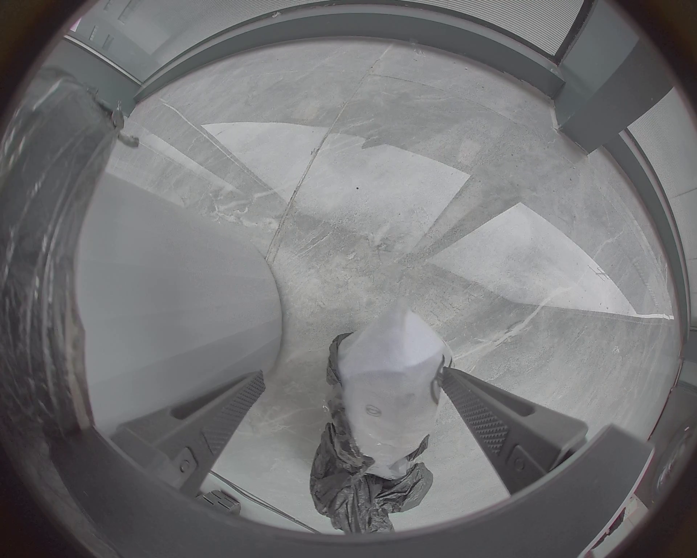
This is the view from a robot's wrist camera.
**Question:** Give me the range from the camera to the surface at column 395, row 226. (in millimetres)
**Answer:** It's roughly 158 millimetres from the lens.

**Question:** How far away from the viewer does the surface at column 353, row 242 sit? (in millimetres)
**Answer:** Depth: 164 millimetres.

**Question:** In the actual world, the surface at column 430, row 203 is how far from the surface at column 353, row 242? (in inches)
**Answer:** About 3.1 inches, straight-line.

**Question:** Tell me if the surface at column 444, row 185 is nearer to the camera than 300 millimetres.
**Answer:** yes

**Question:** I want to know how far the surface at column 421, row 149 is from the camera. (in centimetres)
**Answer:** About 15.3 centimetres.

